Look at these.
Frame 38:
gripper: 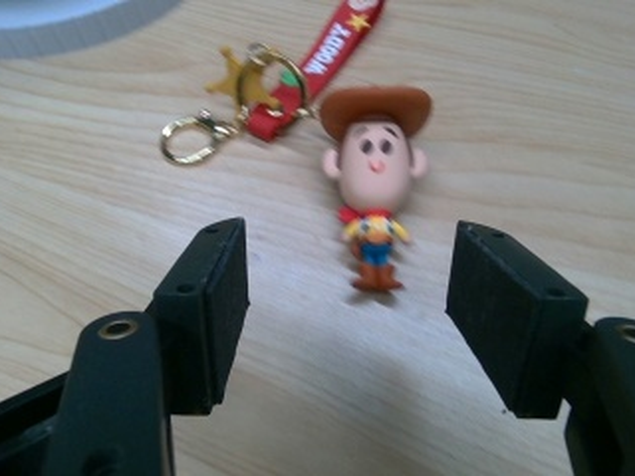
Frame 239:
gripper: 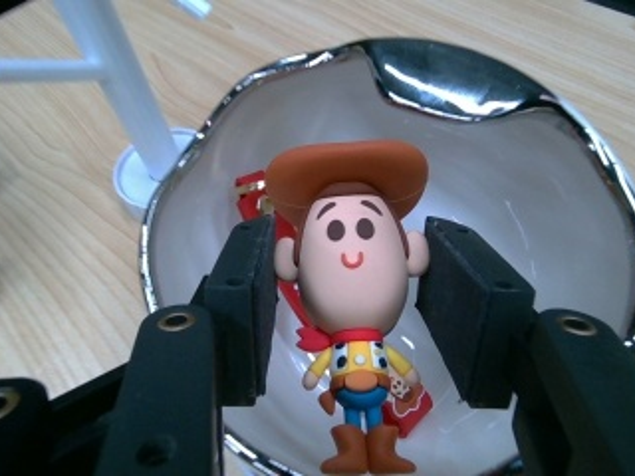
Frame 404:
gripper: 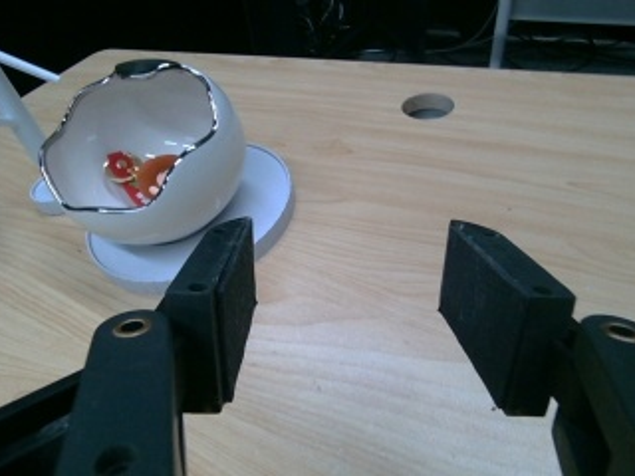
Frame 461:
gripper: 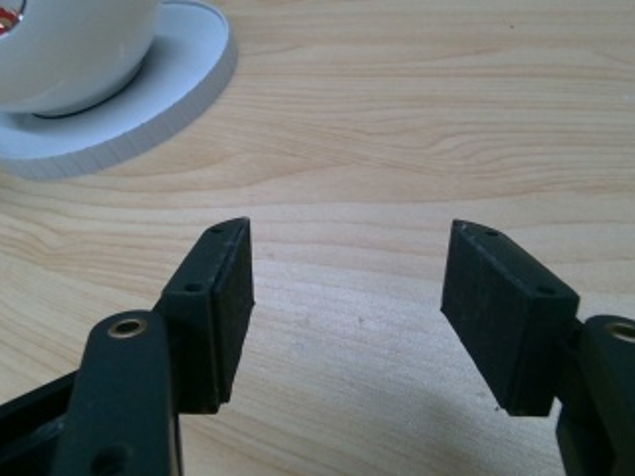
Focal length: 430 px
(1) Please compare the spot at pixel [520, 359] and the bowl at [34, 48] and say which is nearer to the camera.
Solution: spot at pixel [520, 359]
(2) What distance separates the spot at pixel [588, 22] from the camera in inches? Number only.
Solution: 8.9
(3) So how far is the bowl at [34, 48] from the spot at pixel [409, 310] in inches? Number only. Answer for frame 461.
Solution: 7.6
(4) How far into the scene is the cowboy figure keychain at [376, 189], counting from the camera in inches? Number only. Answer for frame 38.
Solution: 5.5
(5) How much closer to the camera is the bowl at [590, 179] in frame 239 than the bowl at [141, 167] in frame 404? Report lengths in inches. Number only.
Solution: 8.2
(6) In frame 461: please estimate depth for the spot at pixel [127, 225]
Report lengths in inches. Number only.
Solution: 7.8
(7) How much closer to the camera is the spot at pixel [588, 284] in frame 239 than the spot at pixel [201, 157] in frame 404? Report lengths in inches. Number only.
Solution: 5.9
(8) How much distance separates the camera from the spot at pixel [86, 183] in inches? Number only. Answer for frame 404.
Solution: 12.7
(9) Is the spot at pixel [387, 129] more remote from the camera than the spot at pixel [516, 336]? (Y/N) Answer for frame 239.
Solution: Y
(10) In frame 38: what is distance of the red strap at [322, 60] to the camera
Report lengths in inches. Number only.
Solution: 7.7
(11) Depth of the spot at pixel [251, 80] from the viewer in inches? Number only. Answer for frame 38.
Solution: 6.7
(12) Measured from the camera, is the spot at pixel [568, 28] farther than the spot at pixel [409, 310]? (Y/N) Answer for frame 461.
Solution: Y
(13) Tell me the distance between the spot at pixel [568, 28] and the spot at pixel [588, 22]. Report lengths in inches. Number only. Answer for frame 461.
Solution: 0.4
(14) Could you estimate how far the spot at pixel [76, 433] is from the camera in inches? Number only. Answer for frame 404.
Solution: 1.9
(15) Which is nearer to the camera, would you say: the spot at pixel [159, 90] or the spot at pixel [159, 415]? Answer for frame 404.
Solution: spot at pixel [159, 415]
